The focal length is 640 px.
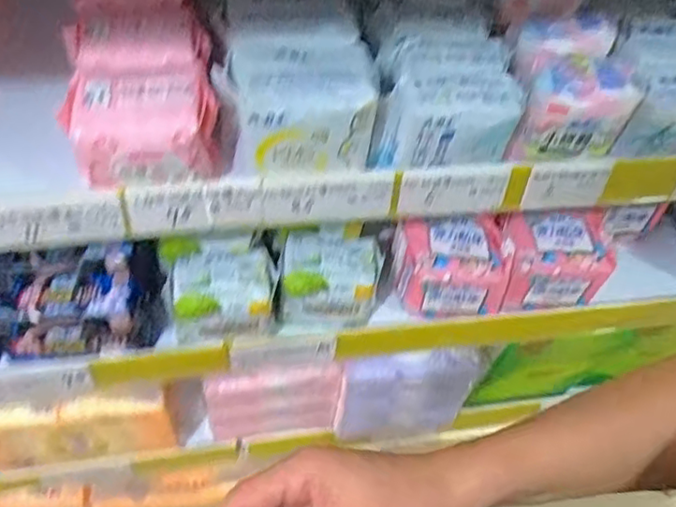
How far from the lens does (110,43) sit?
0.455 m

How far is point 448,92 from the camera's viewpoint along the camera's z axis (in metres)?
0.452

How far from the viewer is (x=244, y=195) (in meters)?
0.463

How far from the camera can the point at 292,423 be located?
88.8 cm

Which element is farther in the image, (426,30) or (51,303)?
(51,303)

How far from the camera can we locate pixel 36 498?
941 millimetres

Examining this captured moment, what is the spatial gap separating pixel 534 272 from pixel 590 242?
0.079 m

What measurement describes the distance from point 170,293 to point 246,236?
0.300 ft

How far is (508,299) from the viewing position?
702 mm

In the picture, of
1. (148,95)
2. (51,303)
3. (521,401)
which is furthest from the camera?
(521,401)

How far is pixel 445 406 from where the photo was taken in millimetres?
861

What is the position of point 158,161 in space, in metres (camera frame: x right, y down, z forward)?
(-0.119, -0.061, 0.428)

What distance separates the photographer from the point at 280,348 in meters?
0.674

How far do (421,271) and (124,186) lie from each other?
1.060 feet

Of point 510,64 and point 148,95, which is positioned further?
point 510,64

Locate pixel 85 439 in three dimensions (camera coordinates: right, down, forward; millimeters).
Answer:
(-315, 232, 802)

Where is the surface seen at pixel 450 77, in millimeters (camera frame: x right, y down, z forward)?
(82, -128, 464)

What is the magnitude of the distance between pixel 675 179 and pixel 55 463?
0.789 metres

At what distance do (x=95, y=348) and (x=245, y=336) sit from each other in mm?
145

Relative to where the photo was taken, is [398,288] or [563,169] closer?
[563,169]

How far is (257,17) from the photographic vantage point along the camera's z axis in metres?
0.470

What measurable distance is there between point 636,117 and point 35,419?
70.8 centimetres

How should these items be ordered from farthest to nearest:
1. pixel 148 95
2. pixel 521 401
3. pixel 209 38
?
1. pixel 521 401
2. pixel 209 38
3. pixel 148 95
